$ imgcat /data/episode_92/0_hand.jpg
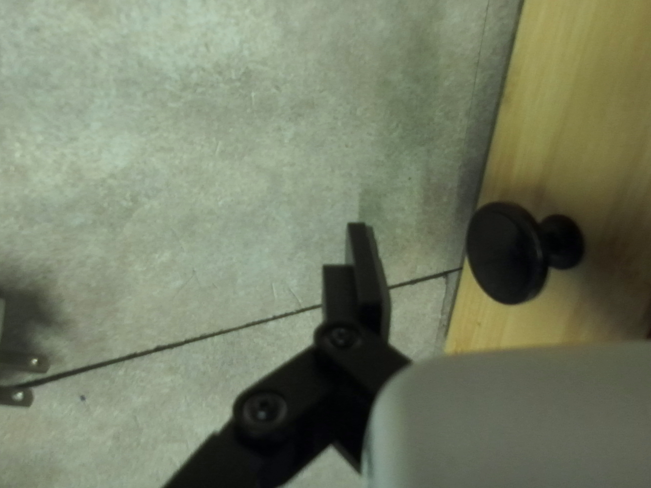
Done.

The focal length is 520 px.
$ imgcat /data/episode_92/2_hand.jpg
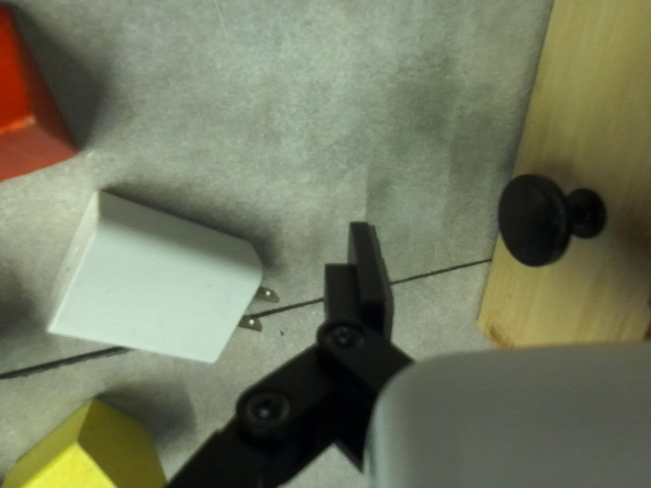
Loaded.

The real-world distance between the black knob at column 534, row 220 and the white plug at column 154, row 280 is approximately 12.6 centimeters.
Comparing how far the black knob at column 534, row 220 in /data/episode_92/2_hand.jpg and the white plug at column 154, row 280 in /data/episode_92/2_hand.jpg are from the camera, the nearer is the white plug.
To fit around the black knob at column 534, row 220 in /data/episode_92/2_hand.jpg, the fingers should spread 3.3 centimeters.
